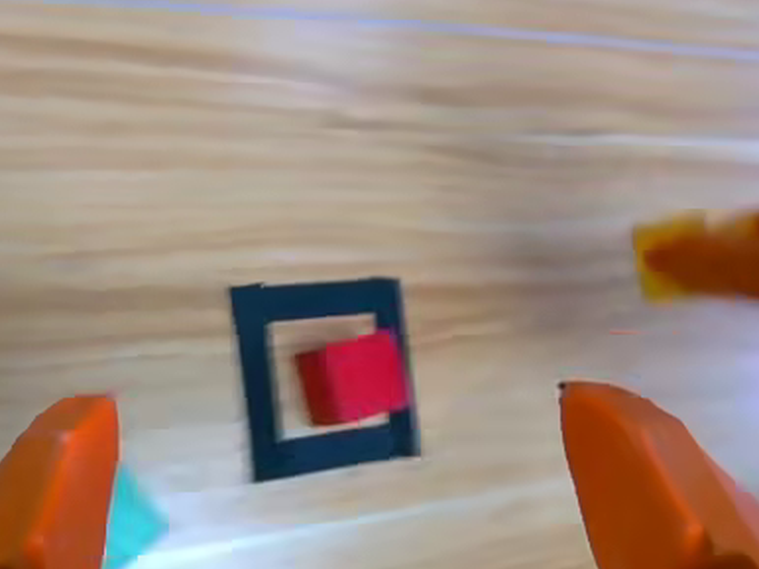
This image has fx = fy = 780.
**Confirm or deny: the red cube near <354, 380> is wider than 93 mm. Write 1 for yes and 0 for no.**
0

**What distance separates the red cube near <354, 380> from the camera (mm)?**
383

